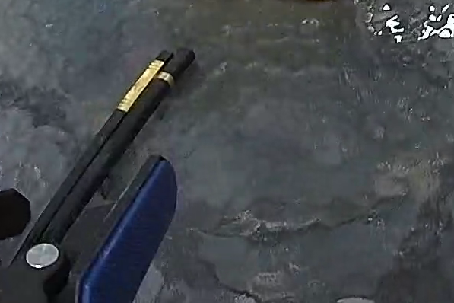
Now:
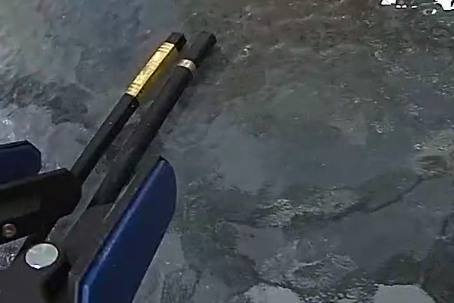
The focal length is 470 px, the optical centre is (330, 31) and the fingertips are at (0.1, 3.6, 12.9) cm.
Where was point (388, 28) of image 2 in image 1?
[359, 53]
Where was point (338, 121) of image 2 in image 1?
[306, 139]
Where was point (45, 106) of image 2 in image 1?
[26, 109]
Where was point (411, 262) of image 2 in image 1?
[370, 276]
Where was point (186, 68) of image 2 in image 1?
[165, 81]
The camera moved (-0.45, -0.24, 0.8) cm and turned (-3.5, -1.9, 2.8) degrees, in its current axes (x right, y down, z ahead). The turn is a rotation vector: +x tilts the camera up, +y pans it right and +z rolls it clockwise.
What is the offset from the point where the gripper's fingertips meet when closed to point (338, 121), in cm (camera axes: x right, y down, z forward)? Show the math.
Match in image 1: (306, 139)
Lens distortion: small
With the camera's turn undone = (306, 139) rotated by (3.5, 1.9, -2.8) degrees = (326, 110)
Disparity in x = 326 − 338 = -12 px
Pixels from centre = 326 − 330 = -4 px
Depth = (focal length × move right − pixels from centre × move ahead) / disparity = (470 × (-0.45) − (-4) × 0.8) / (-12) = (-211.5 − (-3.2)) / (-12) = -208.3 / (-12) = 17.4 cm
Right of the camera = (x − centre x) × depth / focal length = (338 − 330) × 17.4 / 470 = 0.3 cm
Down from the camera = (y − centre y) × depth / focal length = (121 − 31) × 17.4 / 470 = 3.3 cm
Offset = (right, down, depth) − fingertips = (0.3, 3.3, 17.4) − (0.1, 3.6, 12.9) = (0.2, -0.3, 4.5) cm
Would closing now pinch that exact spot? no
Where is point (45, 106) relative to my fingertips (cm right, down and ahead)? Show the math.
Match in image 1: (26, 109)
Lens distortion: too large to triangulate
Depth ≈ 20.2 cm
Right of the camera ≈ -14.3 cm
Down from the camera ≈ 3.8 cm
Offset = (right, down, depth) − fingertips = (-14.3, 3.8, 20.2) − (0.1, 3.6, 12.9) = (-14.4, 0.2, 7.3) cm
Would closing now pinch that exact spot? no
